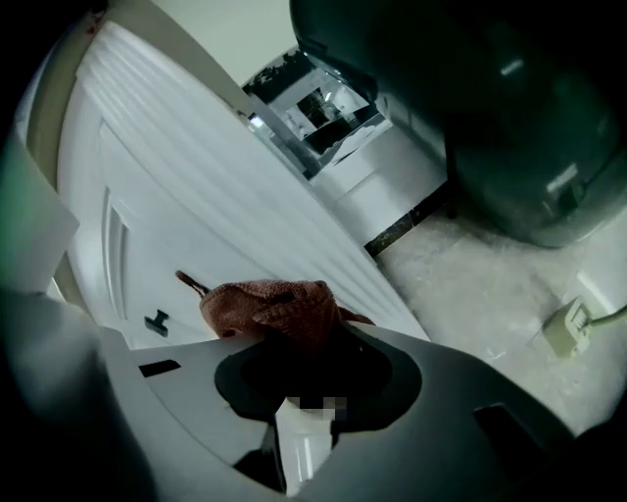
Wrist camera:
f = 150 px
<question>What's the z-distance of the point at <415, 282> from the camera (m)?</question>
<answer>It's about 0.512 m away.</answer>
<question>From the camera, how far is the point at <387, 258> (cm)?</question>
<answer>It's roughly 67.0 cm from the lens.</answer>
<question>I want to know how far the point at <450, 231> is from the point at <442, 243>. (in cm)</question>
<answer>Somewhere around 7.0 cm.</answer>
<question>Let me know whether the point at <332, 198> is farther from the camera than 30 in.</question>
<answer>nope</answer>
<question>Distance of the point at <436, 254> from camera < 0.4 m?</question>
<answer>nope</answer>
